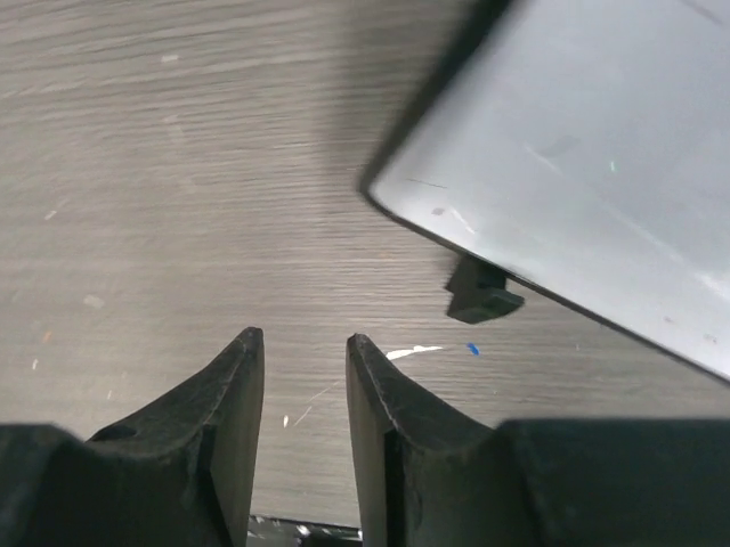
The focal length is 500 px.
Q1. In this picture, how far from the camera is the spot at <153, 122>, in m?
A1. 0.194 m.

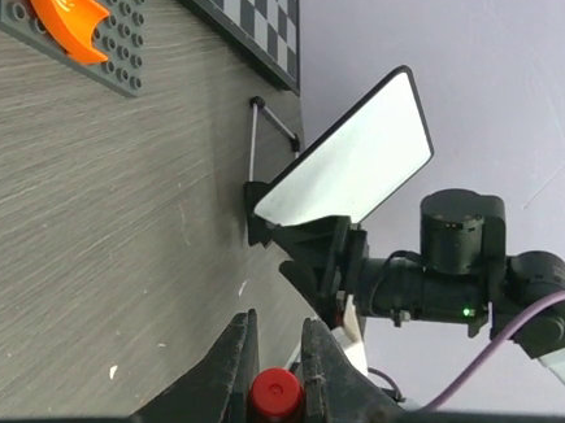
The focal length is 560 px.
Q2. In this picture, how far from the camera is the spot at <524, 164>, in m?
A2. 0.782 m.

